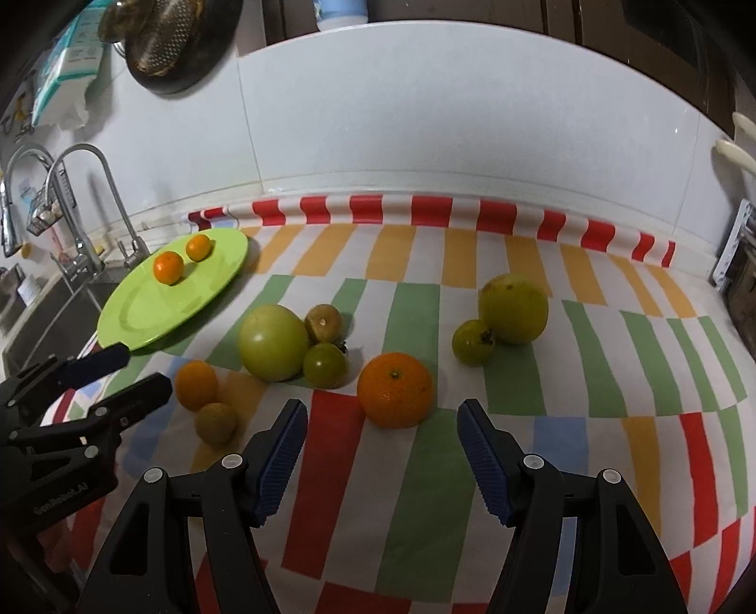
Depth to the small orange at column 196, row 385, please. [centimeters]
The small orange at column 196, row 385 sits about 15.6 centimeters away.
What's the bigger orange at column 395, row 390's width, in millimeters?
About 41 millimeters.
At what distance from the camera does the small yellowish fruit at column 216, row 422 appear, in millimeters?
The depth is 144 millimeters.
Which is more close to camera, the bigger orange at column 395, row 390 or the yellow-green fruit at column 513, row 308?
The closer one is the bigger orange.
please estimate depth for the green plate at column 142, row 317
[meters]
That's 0.243 meters.
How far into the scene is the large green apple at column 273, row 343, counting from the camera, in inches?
It's roughly 6.4 inches from the lens.
